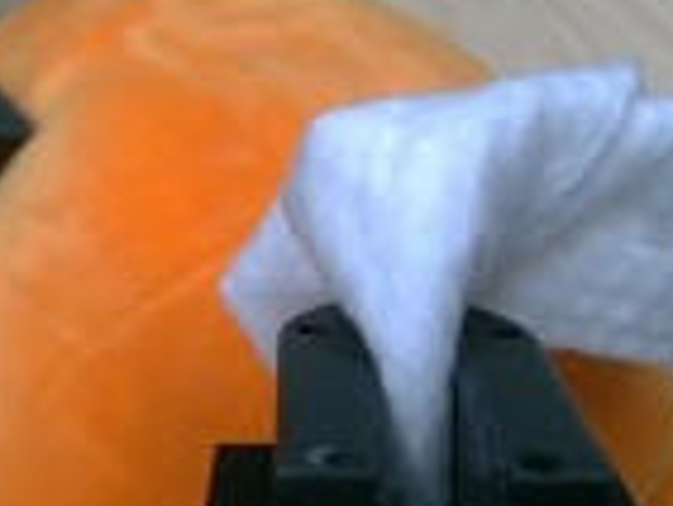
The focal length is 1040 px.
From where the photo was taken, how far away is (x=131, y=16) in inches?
6.11

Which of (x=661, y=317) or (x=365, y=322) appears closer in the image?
(x=365, y=322)

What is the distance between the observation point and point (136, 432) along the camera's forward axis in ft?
0.345

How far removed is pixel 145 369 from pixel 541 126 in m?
0.047

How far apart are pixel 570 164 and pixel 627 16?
21.0 cm

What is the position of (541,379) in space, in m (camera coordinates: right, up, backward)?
(0.017, -0.011, -0.086)

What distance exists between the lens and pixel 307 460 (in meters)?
0.073

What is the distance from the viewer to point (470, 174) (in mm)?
96

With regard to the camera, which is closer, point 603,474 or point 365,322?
point 603,474

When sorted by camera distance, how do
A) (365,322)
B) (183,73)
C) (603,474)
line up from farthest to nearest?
1. (183,73)
2. (365,322)
3. (603,474)

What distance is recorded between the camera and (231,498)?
0.083m

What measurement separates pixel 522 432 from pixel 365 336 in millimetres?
21

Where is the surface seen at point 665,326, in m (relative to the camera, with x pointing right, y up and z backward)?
(0.036, -0.008, -0.116)

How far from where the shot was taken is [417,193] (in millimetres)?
95

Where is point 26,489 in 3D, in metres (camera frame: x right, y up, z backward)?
(-0.033, -0.025, -0.109)

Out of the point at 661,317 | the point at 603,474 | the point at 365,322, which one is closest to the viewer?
the point at 603,474

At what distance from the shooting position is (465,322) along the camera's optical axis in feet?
0.323

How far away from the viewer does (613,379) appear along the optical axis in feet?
0.408

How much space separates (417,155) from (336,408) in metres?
0.027

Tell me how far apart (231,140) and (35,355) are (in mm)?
37

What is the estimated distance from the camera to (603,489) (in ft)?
0.235

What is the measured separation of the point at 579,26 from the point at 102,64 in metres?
0.183

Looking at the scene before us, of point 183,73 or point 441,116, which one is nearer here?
point 441,116
